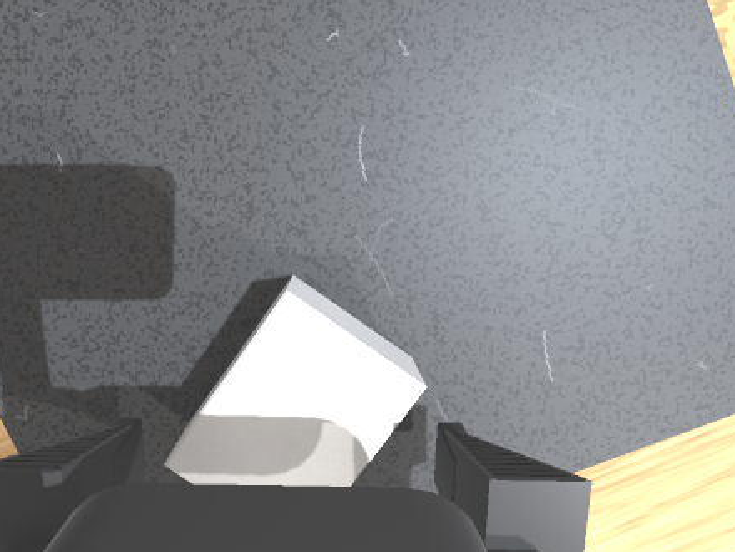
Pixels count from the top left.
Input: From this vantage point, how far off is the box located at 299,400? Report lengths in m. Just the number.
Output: 0.13
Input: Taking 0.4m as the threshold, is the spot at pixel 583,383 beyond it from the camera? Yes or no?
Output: no
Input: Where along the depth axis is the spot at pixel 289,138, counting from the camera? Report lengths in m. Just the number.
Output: 0.15
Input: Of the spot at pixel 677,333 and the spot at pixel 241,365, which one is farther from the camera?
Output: spot at pixel 677,333
